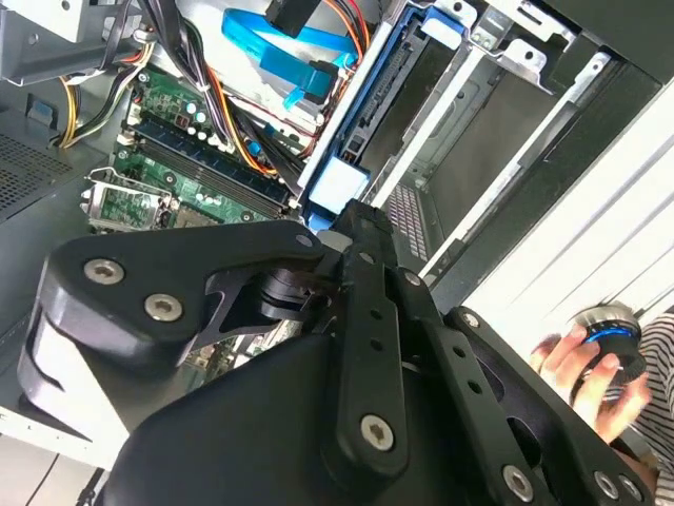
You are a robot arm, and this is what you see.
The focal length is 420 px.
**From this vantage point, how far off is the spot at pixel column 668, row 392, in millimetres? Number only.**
592

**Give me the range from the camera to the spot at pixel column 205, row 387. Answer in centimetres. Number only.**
6.9

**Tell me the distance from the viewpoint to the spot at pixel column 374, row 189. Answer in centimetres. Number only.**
21.6

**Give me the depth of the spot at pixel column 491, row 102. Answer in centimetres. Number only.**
30.2

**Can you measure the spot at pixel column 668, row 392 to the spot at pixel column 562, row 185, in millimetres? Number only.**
605

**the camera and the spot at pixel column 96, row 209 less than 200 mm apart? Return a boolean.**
false

